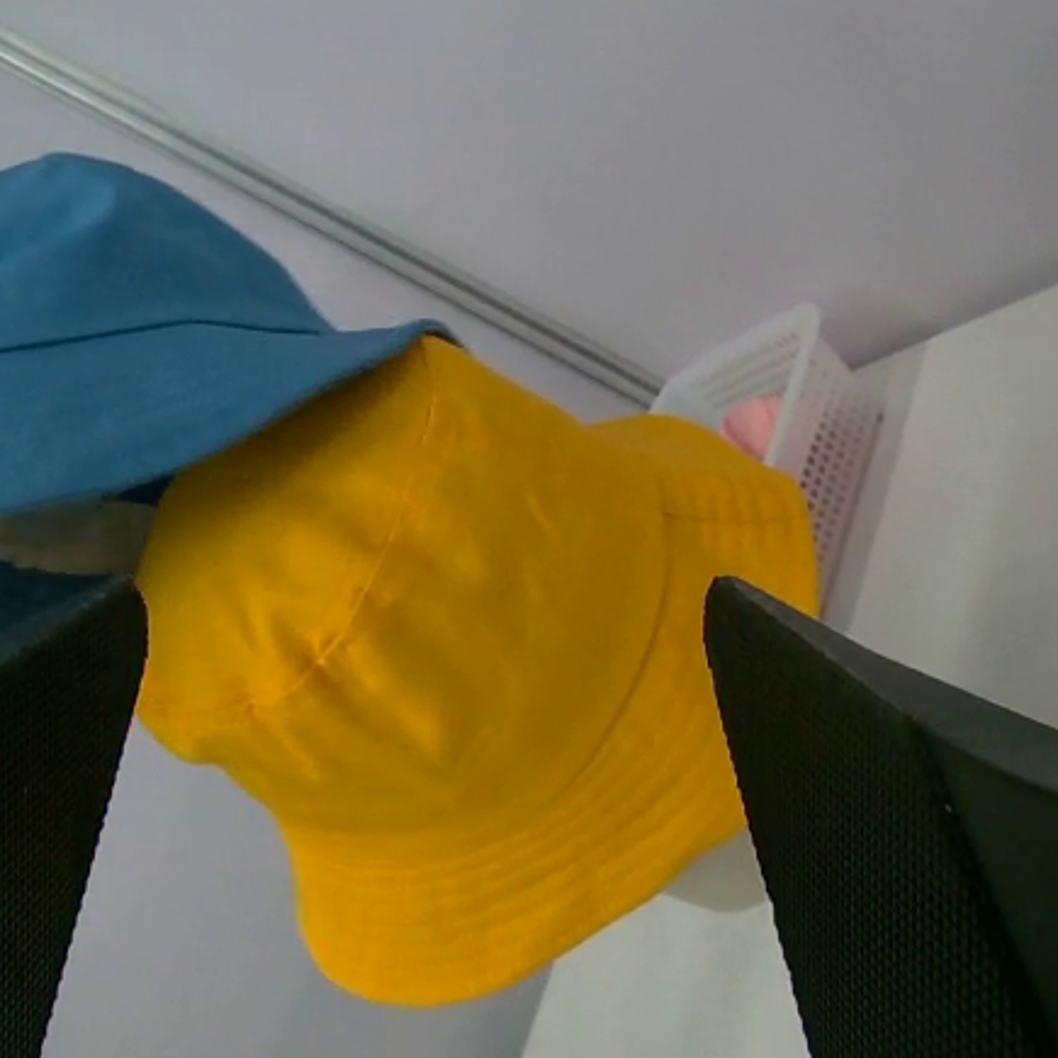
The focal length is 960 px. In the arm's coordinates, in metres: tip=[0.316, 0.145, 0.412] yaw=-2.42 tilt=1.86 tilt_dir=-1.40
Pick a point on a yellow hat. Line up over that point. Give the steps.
Yellow hat: pixel (451, 670)
Spot straight below the gripper: right of the picture
Gap right in the picture ≈ -0.051 m
Gap up in the picture ≈ 0.090 m
Picture right, in the arm's axes = (cos(yaw), sin(yaw)) = (cos(-2.42), sin(-2.42)) = (-0.751, -0.661)
Picture up, in the arm's axes = (-sin(yaw), cos(yaw)) = (0.661, -0.751)
Move = gap right · picture right + gap up · picture up = -0.051 · (-0.751, -0.661) + 0.090 · (0.661, -0.751) = (0.098, -0.034) m
Goal = tip + move = (0.316, 0.145) + (0.098, -0.034) = (0.414, 0.111) m
Length of the move = √(0.098² + (-0.034)²) = 0.104 m
Already lined up (within 0.02 m)? 0.104 ≥ 0.02, so no
